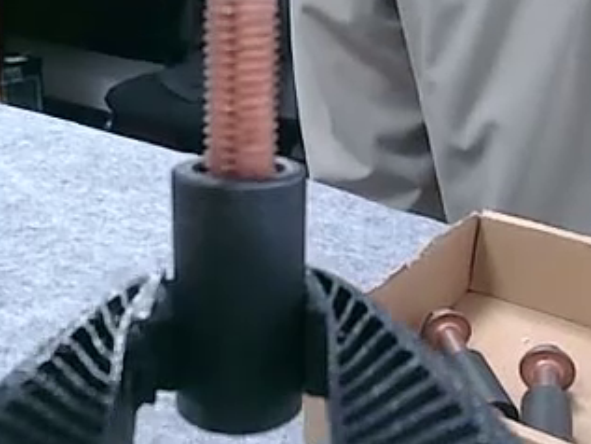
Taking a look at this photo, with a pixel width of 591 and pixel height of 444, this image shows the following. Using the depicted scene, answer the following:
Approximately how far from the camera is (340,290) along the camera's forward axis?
0.13 metres

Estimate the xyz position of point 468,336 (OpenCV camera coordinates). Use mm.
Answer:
(70, 46, 350)

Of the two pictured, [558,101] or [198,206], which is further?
[558,101]

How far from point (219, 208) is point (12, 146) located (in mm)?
462

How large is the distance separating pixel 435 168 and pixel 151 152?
0.908ft

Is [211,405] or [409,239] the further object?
[409,239]

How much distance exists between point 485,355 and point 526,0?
356mm

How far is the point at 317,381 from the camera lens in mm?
127

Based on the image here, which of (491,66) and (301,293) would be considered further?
(491,66)

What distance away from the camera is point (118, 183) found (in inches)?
19.44

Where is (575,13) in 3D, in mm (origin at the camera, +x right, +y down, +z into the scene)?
(202, -150, 606)

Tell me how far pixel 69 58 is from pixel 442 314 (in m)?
1.95

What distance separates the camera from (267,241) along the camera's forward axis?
12.1cm

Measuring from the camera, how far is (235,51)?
11.7cm

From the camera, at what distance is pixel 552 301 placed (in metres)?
0.38

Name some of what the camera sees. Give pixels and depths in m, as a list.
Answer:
- black sleeve (241, 288): 0.122 m

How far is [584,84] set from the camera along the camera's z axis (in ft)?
2.09

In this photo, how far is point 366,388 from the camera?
10.5 centimetres
